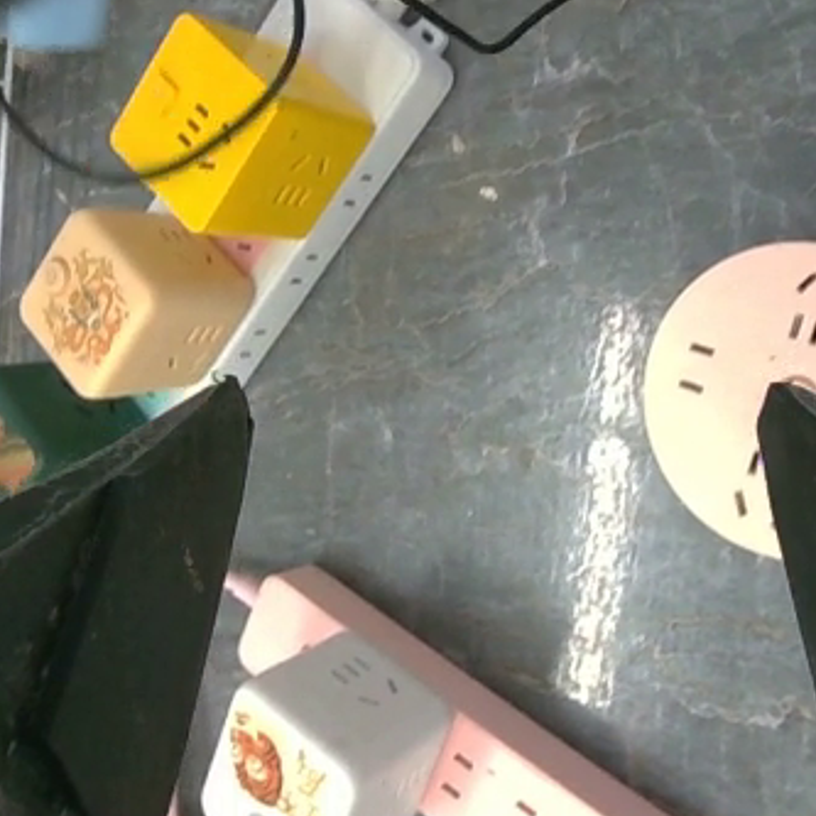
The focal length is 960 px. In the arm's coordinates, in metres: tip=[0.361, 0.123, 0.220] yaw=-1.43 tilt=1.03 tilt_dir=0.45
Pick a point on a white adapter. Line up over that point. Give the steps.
White adapter: pixel (334, 736)
Spot straight below the gripper: (774, 378)
Gap right in the picture ≈ -0.126 m
Gap up in the picture ≈ -0.112 m
Picture right, in the arm's axes = (cos(yaw), sin(yaw)) = (cos(-1.43), sin(-1.43)) = (0.140, -0.990)
Picture up, in the arm's axes = (-sin(yaw), cos(yaw)) = (0.990, 0.140)
Move = gap right * picture right + gap up * picture up = -0.126 * (0.140, -0.990) + (-0.112) * (0.990, 0.140) = (-0.129, 0.109) m
New position = tip + move = (0.361, 0.123) + (-0.129, 0.109) = (0.232, 0.232) m
Distance to move = sqrt((-0.129)^2 + 0.109^2) = 0.169 m
Lined up before moving (within 0.02 m)? 0.169 >= 0.02, so no
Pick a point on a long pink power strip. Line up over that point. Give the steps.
Long pink power strip: pixel (513, 795)
Spot straight below the gripper: (774, 378)
Gap right in the picture ≈ -0.091 m
Gap up in the picture ≈ -0.147 m
Picture right, in the arm's axes = (cos(yaw), sin(yaw)) = (cos(-1.43), sin(-1.43)) = (0.140, -0.990)
Picture up, in the arm's axes = (-sin(yaw), cos(yaw)) = (0.990, 0.140)
Move = gap right * picture right + gap up * picture up = -0.091 * (0.140, -0.990) + (-0.147) * (0.990, 0.140) = (-0.158, 0.070) m
New position = tip + move = (0.361, 0.123) + (-0.158, 0.070) = (0.203, 0.193) m
Distance to move = sqrt((-0.158)^2 + 0.070^2) = 0.173 m
Lined up before moving (within 0.02 m)? 0.173 >= 0.02, so no
